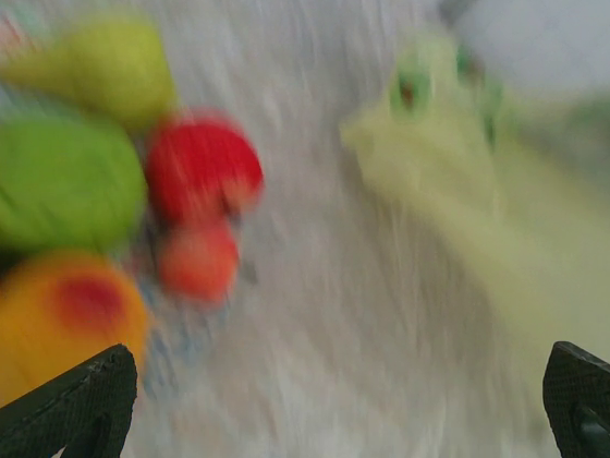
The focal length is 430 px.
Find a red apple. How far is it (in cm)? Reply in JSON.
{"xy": [206, 169], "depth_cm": 22.6}
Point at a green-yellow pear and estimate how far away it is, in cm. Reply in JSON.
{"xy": [108, 65], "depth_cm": 22.3}
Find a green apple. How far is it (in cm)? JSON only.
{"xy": [58, 180], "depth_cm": 17.1}
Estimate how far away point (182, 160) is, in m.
0.224
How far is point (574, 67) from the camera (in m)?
0.661
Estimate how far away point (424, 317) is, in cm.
34.9
